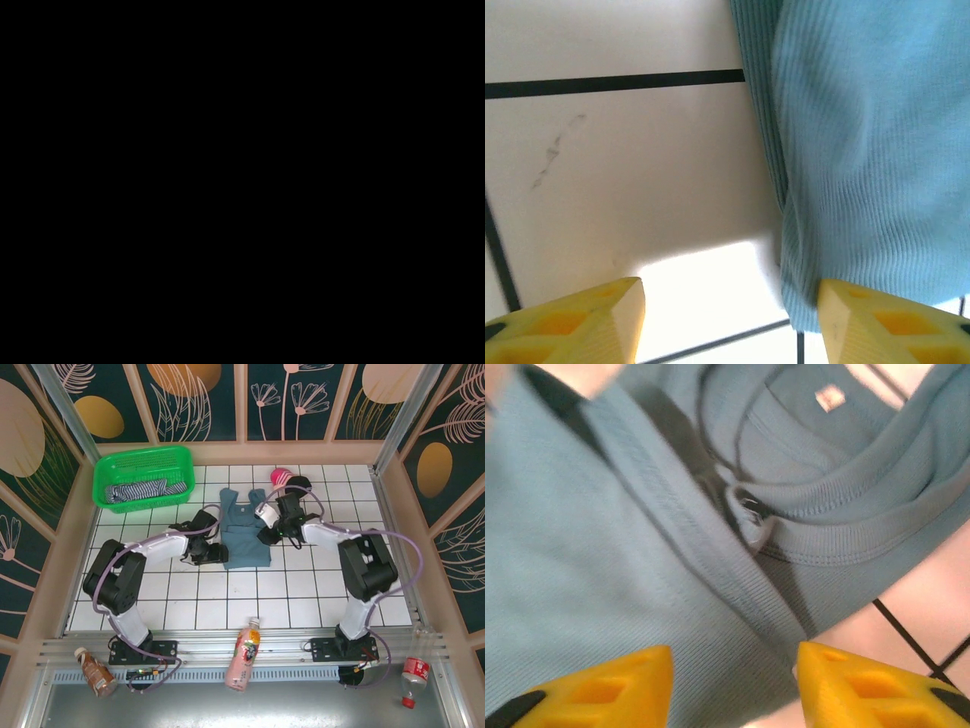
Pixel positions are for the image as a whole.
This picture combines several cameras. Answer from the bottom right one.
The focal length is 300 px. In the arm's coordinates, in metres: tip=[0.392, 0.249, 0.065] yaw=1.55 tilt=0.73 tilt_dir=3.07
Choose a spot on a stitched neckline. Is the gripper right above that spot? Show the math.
Stitched neckline: pixel (841, 543)
Going straight down, the gripper lands at: (727, 649)
Gap right in the picture ~ 0.061 m
Gap up in the picture ~ 0.053 m
Picture right, in the arm's axes = (cos(yaw), sin(yaw)) = (cos(1.55), sin(1.55)) = (0.021, 1.000)
Picture up, in the arm's axes = (-sin(yaw), cos(yaw)) = (-1.000, 0.021)
Move = gap right * picture right + gap up * picture up = 0.061 * (0.021, 1.000) + 0.053 * (-1.000, 0.021) = (-0.052, 0.062) m
New position = tip + move = (0.392, 0.249) + (-0.052, 0.062) = (0.340, 0.311) m
Distance to move = sqrt((-0.052)**2 + 0.062**2) = 0.081 m
Lined up (within 0.02 m)? 0.081 >= 0.02, so no
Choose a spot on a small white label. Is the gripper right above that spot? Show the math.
Small white label: pixel (829, 398)
Going straight down, the gripper lands at: (727, 649)
Gap right in the picture ~ 0.063 m
Gap up in the picture ~ 0.142 m
Picture right, in the arm's axes = (cos(yaw), sin(yaw)) = (cos(1.55), sin(1.55)) = (0.021, 1.000)
Picture up, in the arm's axes = (-sin(yaw), cos(yaw)) = (-1.000, 0.021)
Move = gap right * picture right + gap up * picture up = 0.063 * (0.021, 1.000) + 0.142 * (-1.000, 0.021) = (-0.141, 0.066) m
New position = tip + move = (0.392, 0.249) + (-0.141, 0.066) = (0.251, 0.315) m
Distance to move = sqrt((-0.141)**2 + 0.066**2) = 0.156 m
Lined up (within 0.02 m)? 0.156 >= 0.02, so no
